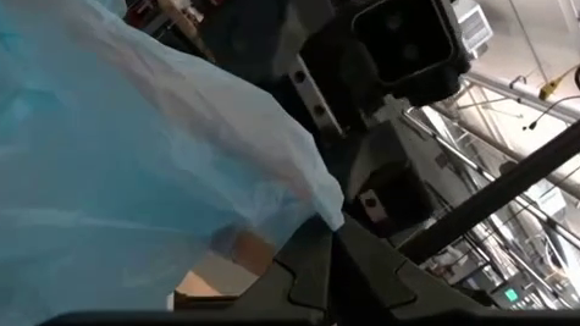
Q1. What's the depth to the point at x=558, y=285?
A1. Roughly 4.28m.

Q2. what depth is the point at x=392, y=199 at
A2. Roughly 0.24m.

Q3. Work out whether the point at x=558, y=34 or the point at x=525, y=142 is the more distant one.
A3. The point at x=525, y=142.

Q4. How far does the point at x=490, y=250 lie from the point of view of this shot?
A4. Roughly 4.40m.

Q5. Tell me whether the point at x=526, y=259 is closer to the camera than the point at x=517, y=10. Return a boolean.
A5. False

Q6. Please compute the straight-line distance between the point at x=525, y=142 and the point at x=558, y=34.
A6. Roughly 1.25m.

